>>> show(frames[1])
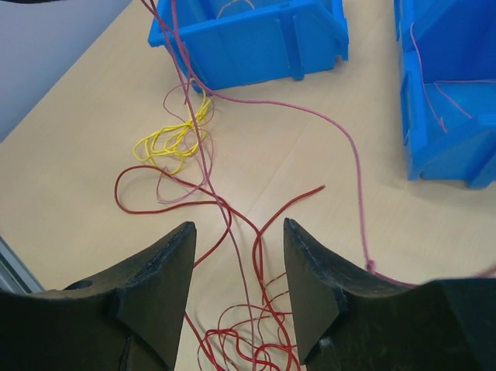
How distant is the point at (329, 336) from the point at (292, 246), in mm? about 50mm
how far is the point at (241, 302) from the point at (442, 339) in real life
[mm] about 308mm
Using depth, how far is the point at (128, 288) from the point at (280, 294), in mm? about 255mm
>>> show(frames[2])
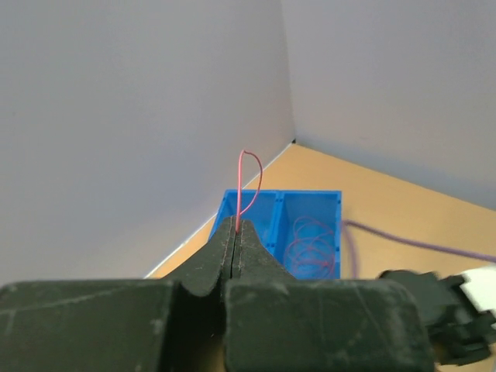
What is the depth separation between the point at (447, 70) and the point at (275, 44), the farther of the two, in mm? about 197mm
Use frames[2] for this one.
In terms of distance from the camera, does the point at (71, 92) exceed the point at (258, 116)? no
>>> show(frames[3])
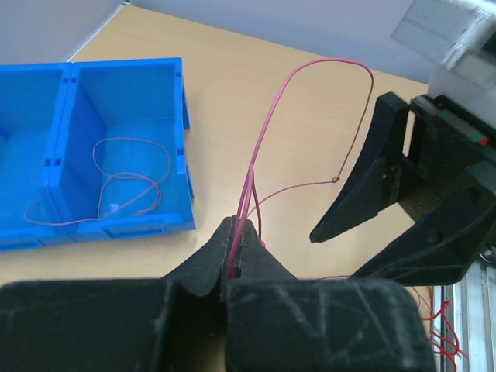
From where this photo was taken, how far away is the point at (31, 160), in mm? about 466mm
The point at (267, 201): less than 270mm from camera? no
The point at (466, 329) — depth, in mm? about 390mm
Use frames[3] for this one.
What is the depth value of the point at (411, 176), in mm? about 208mm
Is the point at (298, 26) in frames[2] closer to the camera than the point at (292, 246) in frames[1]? no
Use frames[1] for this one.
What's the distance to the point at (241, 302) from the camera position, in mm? about 320mm
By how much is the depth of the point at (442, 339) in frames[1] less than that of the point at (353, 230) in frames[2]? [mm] 764mm
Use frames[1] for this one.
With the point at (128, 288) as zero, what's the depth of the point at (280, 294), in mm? about 234mm
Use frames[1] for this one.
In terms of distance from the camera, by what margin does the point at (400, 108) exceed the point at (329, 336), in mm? about 299mm
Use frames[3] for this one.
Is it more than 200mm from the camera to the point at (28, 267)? yes
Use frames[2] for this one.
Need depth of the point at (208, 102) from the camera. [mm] about 755mm
